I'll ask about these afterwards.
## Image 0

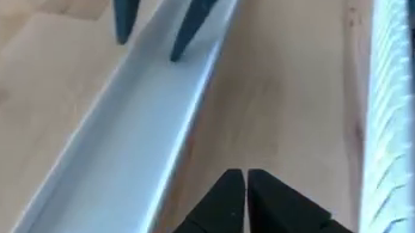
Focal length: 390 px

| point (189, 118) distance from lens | 21.4cm |
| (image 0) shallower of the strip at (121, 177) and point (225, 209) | Point (225, 209) |
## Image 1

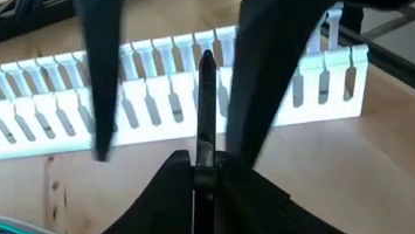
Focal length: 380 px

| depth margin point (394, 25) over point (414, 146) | 169.2cm |
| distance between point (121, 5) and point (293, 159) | 14.9cm |
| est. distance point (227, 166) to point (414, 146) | 15.9cm |
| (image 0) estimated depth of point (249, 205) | 9.2cm |
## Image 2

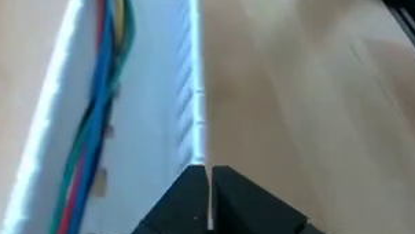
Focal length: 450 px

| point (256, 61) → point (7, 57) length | 13.8cm |
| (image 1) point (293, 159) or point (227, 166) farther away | Point (293, 159) |
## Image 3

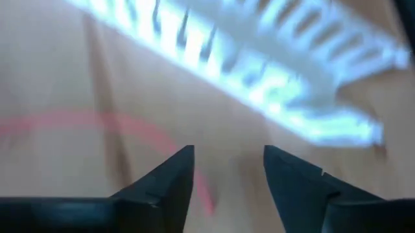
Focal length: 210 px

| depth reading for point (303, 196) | 6.9cm |
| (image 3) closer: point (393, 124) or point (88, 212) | Point (88, 212) |
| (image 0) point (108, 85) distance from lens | 22.9cm |
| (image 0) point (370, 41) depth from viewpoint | 28.1cm |
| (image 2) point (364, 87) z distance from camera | 28.7cm |
